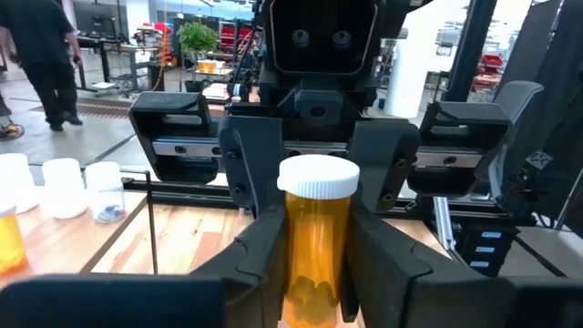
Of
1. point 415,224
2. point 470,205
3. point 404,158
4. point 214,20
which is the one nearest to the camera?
point 404,158

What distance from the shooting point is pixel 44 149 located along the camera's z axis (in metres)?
2.890

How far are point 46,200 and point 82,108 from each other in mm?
4886

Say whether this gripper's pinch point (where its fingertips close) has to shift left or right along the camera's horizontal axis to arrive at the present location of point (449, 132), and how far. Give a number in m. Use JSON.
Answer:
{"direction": "right", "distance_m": 0.071}

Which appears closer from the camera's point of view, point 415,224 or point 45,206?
point 45,206

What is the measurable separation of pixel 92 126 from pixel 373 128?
4.402m

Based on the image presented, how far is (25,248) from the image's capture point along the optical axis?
277 millimetres

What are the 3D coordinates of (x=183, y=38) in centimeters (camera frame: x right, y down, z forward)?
(-63.1, -73.3, 168.3)

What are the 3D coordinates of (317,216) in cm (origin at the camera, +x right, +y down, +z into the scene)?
(0.7, 1.6, 9.2)

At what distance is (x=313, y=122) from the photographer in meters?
0.152

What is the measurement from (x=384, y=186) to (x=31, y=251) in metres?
0.327

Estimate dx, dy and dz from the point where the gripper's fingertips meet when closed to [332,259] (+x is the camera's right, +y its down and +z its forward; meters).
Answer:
(0.002, 0.010, -0.016)

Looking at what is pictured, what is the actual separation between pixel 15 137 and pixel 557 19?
204.68 inches

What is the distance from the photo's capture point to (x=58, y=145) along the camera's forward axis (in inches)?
119.80

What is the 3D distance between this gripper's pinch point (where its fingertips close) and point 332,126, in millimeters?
61

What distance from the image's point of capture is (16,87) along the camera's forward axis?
463.3 cm

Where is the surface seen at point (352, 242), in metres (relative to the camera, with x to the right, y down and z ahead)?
(0.019, 0.024, 0.092)

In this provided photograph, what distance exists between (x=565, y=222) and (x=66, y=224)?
129.87 inches

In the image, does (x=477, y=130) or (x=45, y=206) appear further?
(x=45, y=206)

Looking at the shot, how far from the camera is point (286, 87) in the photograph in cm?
15.5

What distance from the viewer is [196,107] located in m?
0.150

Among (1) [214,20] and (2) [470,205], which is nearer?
(2) [470,205]

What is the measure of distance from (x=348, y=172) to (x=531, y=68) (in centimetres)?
325.1

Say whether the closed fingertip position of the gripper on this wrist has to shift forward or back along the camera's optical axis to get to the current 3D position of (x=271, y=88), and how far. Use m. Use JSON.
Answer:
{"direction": "forward", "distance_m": 0.045}

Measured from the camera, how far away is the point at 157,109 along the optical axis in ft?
0.478

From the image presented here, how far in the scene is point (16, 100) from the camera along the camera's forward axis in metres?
4.218

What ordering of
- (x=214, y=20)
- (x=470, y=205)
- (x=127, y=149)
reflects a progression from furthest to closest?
(x=214, y=20) > (x=127, y=149) > (x=470, y=205)
